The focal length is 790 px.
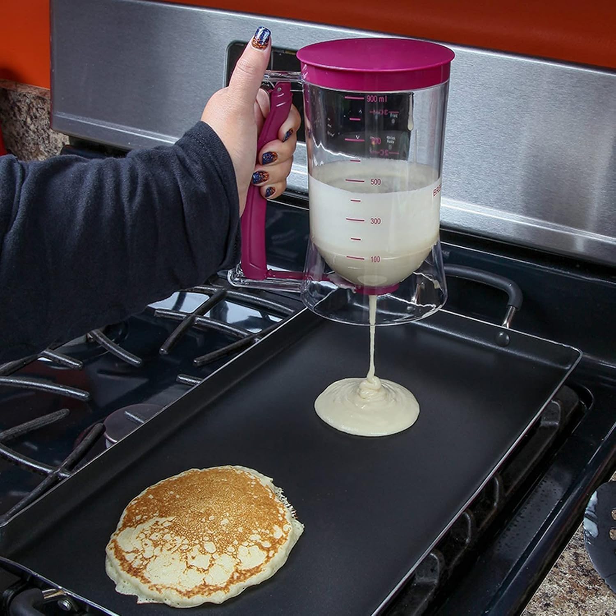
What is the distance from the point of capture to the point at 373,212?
0.65m

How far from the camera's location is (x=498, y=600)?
1.86 feet

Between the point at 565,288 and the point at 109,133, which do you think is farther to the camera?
the point at 109,133

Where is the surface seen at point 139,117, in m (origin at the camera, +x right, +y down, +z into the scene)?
(-0.24, -0.27, 1.10)

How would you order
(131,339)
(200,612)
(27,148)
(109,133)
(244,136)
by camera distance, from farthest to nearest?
(27,148), (109,133), (131,339), (244,136), (200,612)

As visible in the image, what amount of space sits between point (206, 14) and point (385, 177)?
45cm

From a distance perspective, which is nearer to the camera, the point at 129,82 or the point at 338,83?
the point at 338,83

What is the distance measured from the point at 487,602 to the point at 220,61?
0.71 metres

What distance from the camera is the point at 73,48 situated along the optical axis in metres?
1.13

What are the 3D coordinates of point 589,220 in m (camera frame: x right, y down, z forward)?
(0.29, -0.09, 0.81)

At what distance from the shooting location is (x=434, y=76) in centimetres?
61

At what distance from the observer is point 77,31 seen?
1114 mm

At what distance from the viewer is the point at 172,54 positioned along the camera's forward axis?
1030 mm

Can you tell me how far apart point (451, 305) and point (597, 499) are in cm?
38

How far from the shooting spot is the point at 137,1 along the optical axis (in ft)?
3.43

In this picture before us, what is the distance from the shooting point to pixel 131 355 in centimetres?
91

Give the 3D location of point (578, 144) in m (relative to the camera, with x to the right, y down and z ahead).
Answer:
(0.27, -0.17, 0.80)

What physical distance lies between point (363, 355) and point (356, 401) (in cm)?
11

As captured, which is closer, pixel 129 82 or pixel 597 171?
pixel 597 171

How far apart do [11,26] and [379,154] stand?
909mm

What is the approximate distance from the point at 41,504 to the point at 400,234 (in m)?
0.39

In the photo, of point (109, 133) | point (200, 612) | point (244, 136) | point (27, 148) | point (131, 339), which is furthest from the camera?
point (27, 148)

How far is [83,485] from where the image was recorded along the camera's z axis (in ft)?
2.36
